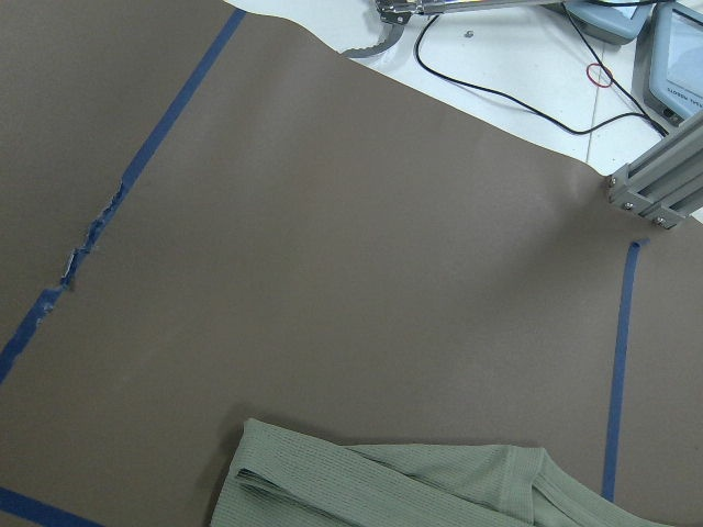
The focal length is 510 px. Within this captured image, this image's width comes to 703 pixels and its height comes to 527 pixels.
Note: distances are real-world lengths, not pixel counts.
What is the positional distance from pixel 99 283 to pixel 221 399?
108mm

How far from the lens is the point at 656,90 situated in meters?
0.67

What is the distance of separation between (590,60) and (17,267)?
722mm

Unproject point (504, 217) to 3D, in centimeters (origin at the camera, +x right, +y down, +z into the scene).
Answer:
(12.9, -4.1, 43.1)

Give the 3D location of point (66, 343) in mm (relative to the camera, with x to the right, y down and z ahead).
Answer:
(-173, 47, 310)

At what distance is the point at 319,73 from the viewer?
44.0cm

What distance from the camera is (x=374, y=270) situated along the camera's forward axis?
38.1cm

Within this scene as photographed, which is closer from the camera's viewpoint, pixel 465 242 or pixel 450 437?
pixel 450 437

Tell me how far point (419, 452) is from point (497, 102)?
45.9cm

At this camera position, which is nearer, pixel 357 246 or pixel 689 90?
pixel 357 246

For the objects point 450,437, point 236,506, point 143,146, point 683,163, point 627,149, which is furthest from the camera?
point 627,149

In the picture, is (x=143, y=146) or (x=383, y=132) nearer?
(x=143, y=146)

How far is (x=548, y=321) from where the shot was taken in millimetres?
402

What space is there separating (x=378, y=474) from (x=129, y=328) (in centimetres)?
18.2

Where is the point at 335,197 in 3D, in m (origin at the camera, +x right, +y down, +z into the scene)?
(-0.013, -0.054, 0.397)

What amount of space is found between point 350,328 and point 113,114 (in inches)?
9.26

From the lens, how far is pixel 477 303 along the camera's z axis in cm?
39.2

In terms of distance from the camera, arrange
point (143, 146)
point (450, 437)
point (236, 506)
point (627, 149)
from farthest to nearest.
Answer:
point (627, 149)
point (143, 146)
point (450, 437)
point (236, 506)

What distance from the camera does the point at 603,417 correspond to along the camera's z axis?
381 millimetres

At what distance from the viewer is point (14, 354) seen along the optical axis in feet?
0.98

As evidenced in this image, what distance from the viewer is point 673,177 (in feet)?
1.36

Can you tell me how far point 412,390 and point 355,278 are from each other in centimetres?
8.9

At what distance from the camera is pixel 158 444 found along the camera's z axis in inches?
11.84
